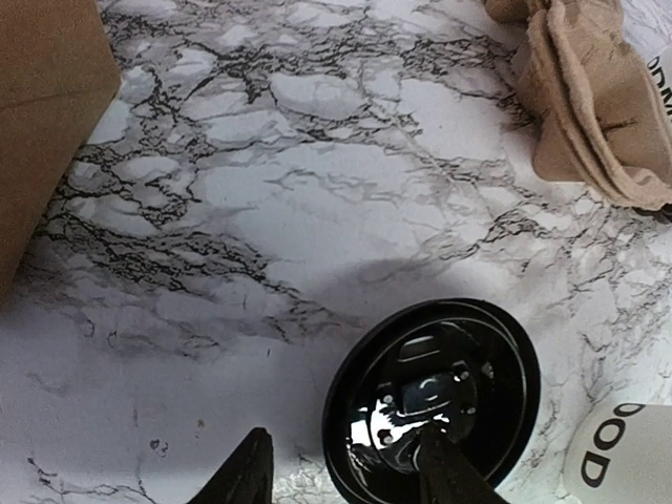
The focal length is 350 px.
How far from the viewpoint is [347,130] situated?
0.140m

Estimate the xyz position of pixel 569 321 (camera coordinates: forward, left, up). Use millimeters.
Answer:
(159, -120, -33)

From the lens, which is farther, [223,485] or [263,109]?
[263,109]

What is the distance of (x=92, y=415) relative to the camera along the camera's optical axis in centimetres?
10.3

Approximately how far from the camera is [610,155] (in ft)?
0.347

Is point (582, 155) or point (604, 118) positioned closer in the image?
point (582, 155)

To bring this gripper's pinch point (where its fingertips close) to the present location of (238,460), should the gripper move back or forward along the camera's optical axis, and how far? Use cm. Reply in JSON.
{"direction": "back", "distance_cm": 2.0}

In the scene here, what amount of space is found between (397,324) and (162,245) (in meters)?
0.087

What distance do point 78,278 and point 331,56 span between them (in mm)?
142

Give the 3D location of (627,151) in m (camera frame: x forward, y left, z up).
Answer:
(0.152, -0.164, 0.062)

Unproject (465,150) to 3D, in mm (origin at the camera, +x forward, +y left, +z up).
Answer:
(154, -57, 51)

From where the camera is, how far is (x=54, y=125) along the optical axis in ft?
0.290

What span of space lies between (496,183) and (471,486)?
0.443 ft

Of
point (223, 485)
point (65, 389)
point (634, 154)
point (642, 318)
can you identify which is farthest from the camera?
point (642, 318)

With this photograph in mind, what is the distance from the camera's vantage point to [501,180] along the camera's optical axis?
15.7 cm

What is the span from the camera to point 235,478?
0.066m

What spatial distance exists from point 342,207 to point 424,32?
0.112 m

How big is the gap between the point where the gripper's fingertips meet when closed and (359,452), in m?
0.030

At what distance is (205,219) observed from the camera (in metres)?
0.123

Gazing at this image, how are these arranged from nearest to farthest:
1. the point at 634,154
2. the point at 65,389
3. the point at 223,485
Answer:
the point at 223,485
the point at 65,389
the point at 634,154

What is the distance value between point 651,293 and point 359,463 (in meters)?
0.229

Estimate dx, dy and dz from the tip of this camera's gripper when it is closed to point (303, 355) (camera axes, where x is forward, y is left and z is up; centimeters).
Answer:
(3.3, 1.5, 1.8)

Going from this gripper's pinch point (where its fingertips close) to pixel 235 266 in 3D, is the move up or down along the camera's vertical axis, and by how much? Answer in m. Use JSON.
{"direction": "up", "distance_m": 0.051}

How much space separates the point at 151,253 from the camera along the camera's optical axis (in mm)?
117

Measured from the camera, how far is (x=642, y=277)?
0.598 feet

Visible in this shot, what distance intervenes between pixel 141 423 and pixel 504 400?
0.143m
